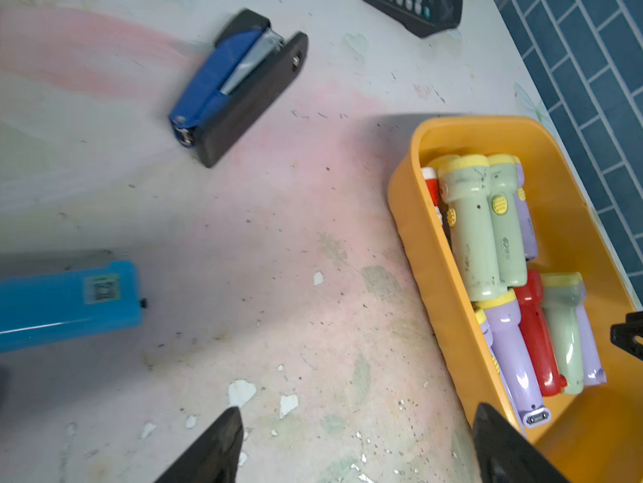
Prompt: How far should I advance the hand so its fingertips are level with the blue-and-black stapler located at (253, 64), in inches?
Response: 8.7 inches

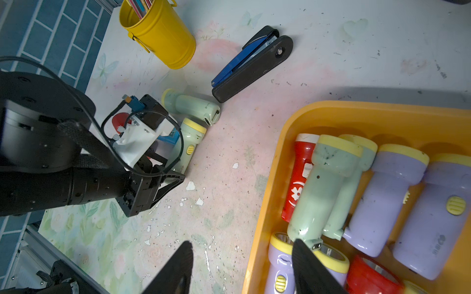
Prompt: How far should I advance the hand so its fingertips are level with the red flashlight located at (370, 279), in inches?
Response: 1.5 inches

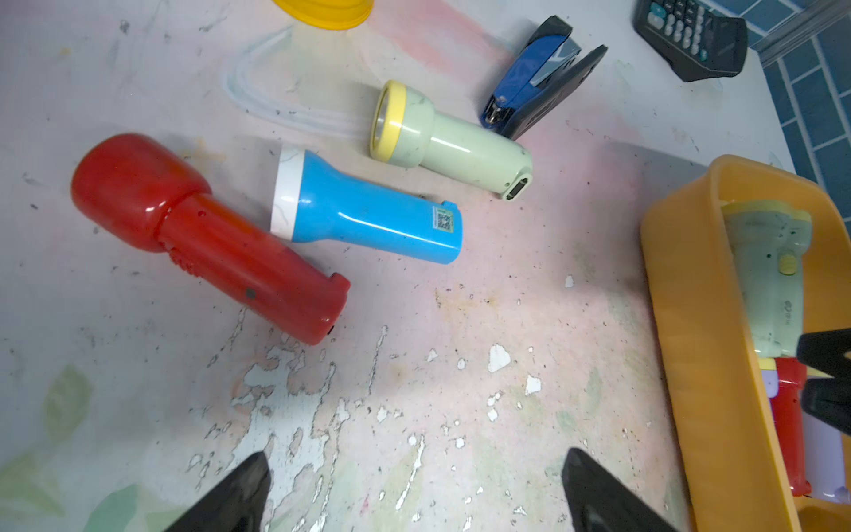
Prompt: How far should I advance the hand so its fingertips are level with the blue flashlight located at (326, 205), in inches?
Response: 3.8 inches

